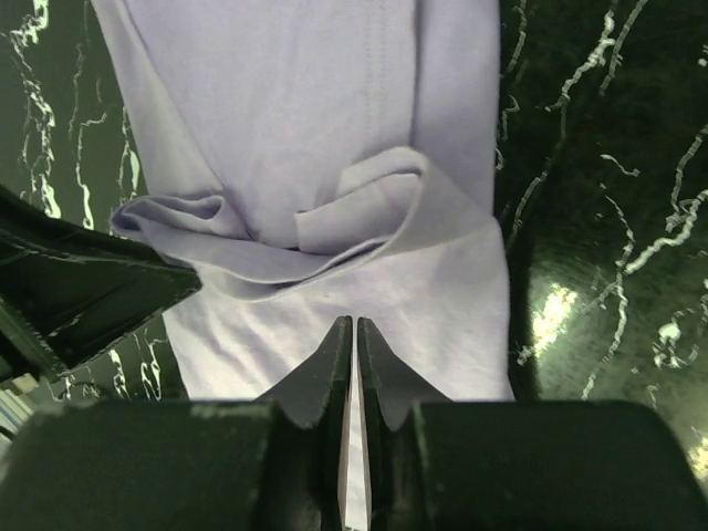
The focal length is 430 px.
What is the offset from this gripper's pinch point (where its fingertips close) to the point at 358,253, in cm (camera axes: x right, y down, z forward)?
(0.2, -2.7, 5.2)

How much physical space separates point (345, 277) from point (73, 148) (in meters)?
0.258

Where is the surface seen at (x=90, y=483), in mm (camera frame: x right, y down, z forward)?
(-19, 15, 31)

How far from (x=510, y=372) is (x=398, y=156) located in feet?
0.370

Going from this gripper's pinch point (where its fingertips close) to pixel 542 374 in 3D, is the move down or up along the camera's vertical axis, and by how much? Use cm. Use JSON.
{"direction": "down", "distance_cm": 2.8}

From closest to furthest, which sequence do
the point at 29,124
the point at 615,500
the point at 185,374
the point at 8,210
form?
the point at 615,500
the point at 8,210
the point at 185,374
the point at 29,124

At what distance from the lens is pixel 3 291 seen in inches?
7.48

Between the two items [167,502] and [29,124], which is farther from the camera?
[29,124]

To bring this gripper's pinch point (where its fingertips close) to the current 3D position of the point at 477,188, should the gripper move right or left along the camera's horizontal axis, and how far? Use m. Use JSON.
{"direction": "right", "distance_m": 0.050}

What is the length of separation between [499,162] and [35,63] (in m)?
0.344

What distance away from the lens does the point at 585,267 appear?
6.82 inches

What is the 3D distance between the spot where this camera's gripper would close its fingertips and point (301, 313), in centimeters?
8.9

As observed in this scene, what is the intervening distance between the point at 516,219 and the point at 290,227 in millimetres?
110

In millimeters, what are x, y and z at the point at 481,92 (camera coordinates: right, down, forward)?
(47, -67, 163)

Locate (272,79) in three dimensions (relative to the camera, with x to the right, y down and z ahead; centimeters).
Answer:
(-4.0, -8.9, 20.1)

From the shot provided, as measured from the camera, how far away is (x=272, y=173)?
220 mm

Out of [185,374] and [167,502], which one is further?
[185,374]

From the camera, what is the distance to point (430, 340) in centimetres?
19.7

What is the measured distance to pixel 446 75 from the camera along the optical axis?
0.165 metres

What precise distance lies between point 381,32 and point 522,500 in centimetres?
17.5

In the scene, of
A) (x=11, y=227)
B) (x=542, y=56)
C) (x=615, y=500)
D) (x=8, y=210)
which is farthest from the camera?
(x=8, y=210)

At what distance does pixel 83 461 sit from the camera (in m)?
0.032

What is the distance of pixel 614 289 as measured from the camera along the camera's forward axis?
0.170m

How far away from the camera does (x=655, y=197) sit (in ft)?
0.506

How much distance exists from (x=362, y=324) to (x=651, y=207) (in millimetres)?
114

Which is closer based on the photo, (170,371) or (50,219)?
(50,219)

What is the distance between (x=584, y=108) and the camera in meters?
0.157
